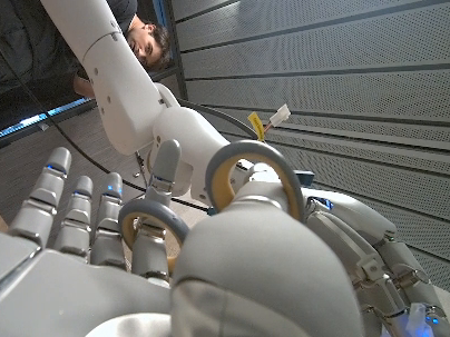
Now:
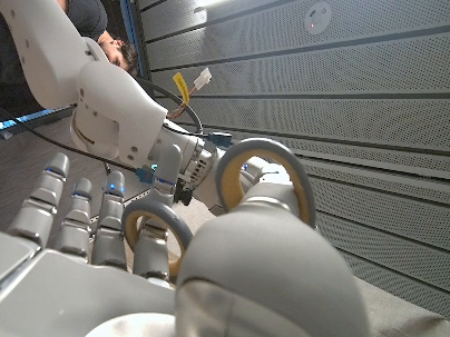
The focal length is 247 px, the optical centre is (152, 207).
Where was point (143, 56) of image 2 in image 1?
[173, 38]
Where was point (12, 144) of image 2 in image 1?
[48, 135]
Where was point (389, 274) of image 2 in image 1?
[448, 266]
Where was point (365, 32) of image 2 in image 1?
out of view
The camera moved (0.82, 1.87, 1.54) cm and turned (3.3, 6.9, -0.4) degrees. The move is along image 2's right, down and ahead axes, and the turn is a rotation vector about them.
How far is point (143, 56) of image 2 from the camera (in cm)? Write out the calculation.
Match in image 1: (173, 38)
Lens distortion: small, but non-square pixels can throw off triangulation
Depth ~ 210.0 cm
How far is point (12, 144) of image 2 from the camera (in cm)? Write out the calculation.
Match in image 1: (48, 135)
Lens distortion: small, but non-square pixels can throw off triangulation
Depth ~ 175.9 cm
